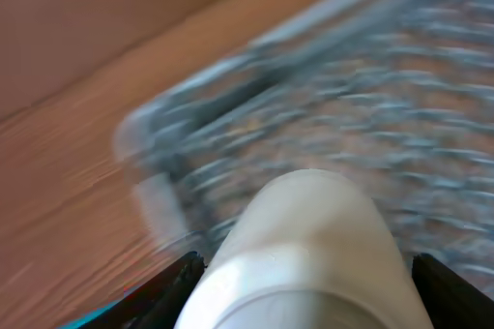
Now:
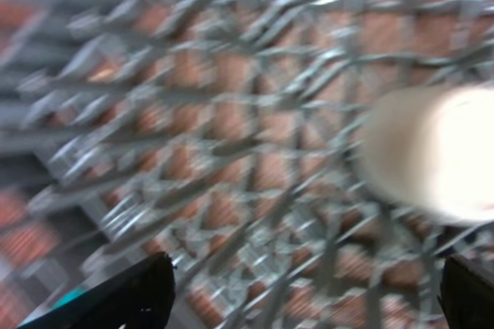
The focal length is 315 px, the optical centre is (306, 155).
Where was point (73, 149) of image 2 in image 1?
[212, 168]
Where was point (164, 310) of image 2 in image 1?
on the gripper
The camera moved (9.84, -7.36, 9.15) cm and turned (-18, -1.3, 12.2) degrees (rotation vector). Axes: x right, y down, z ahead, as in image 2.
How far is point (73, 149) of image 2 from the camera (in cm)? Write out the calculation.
Match in image 1: (212, 168)
Lens distortion: small
With the camera's turn undone = (212, 168) rotated by (18, 1.3, -12.2) degrees = (212, 88)
Shift in x = 212 - 73 = 139 px
Pixels from centre = 212 - 306 = -94 px
Depth = (focal length * move right - pixels from centre * move ahead) / shift = (315 * 9.84 - (-94) * 9.15) / 139 = (3099.6 - (-860.1)) / 139 = 3959.7 / 139 = 28.5 cm
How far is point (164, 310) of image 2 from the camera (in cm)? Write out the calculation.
Match in image 1: it moves with the camera, so can't triangulate
Depth by eye ≈ 9.0 cm
